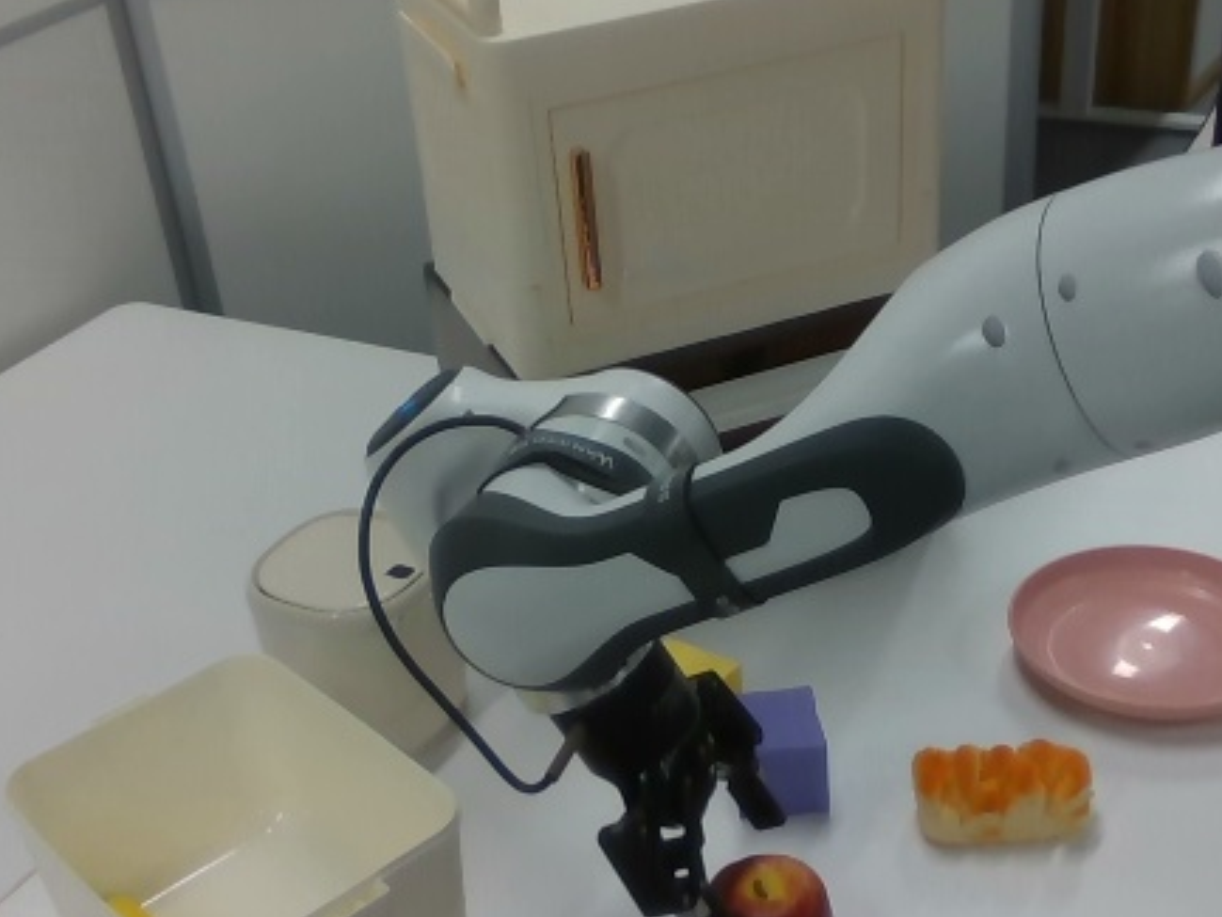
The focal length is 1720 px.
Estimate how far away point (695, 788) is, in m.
0.943
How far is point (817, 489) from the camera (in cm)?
67.7
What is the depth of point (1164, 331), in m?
0.620
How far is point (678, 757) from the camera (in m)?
0.954
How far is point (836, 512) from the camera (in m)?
0.679
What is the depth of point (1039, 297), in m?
0.648
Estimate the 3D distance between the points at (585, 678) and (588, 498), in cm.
8.1
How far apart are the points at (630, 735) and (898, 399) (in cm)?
31.2
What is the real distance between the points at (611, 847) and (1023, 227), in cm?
41.3
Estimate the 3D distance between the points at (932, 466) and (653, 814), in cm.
33.6
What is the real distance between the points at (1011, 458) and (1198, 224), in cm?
11.3
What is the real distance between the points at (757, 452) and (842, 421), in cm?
3.9
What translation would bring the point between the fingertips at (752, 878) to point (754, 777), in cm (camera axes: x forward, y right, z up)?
1.8, 0.3, 5.6
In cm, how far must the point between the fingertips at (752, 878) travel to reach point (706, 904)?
5.9
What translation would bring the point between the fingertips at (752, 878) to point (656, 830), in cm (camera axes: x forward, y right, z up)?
-3.7, -5.6, 3.5
